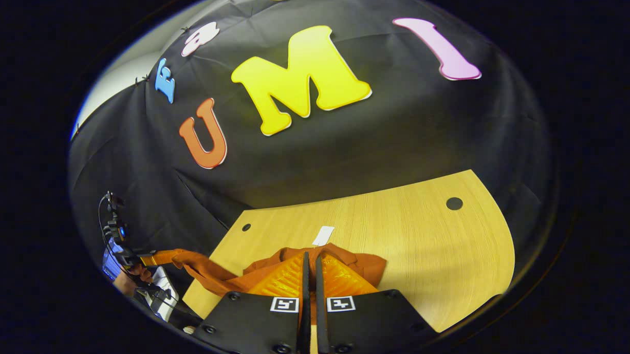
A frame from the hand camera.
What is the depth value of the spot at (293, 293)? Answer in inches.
3 inches

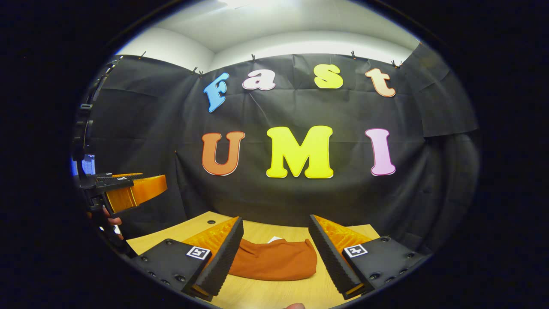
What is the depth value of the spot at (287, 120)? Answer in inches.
30 inches

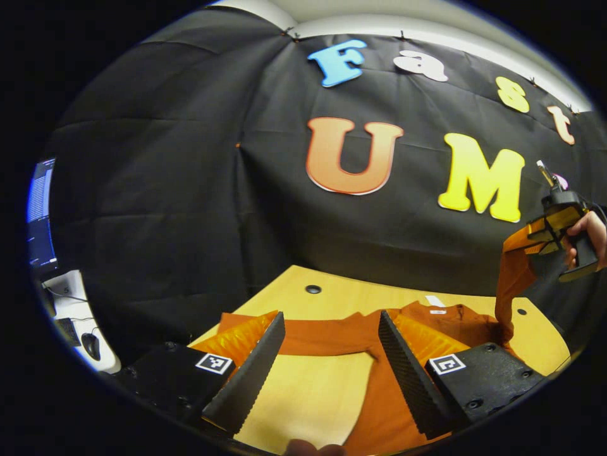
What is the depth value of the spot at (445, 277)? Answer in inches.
22 inches

